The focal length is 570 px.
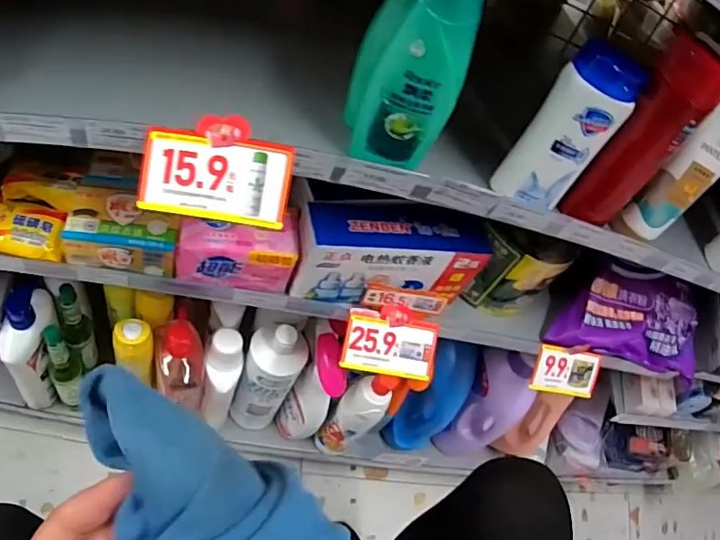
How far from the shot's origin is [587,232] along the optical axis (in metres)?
0.461

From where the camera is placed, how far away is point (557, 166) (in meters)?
0.404

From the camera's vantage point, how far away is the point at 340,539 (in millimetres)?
261

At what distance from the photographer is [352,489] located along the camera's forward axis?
938 mm

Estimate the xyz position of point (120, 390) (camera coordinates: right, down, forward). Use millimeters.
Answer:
(-105, 52, 227)

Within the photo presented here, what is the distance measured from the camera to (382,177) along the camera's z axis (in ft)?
1.355

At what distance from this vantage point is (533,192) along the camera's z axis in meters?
0.428

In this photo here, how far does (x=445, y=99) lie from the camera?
0.361 meters

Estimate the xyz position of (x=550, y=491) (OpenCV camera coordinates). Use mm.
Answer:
(192, 201, 490)

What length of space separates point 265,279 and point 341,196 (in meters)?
0.108

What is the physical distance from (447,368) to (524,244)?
10.59 inches

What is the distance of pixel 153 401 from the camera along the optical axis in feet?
0.759

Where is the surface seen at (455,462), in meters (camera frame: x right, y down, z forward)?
(0.171, 0.317, 0.909)

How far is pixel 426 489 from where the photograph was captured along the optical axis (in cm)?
99.3
